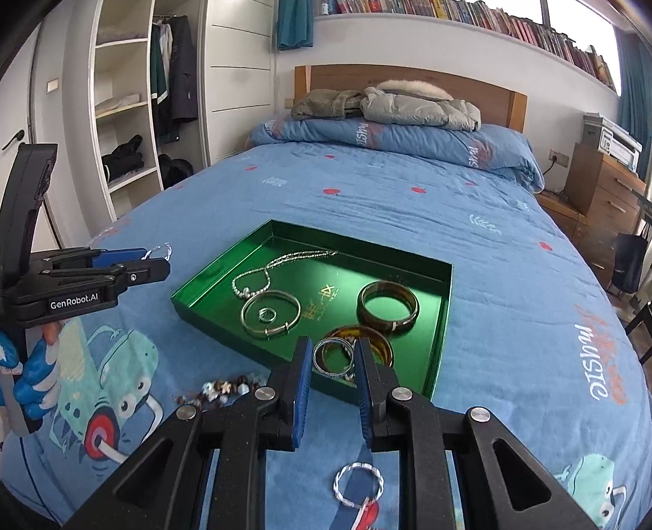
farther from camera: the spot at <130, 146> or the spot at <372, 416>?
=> spot at <130, 146>
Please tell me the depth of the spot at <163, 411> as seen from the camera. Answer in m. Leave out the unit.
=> 0.192
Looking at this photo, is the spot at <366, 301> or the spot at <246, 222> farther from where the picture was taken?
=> spot at <246, 222>
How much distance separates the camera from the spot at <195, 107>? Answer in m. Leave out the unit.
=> 1.151
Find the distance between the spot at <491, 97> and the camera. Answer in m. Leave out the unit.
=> 1.102
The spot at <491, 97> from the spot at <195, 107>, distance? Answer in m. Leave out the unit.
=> 1.759
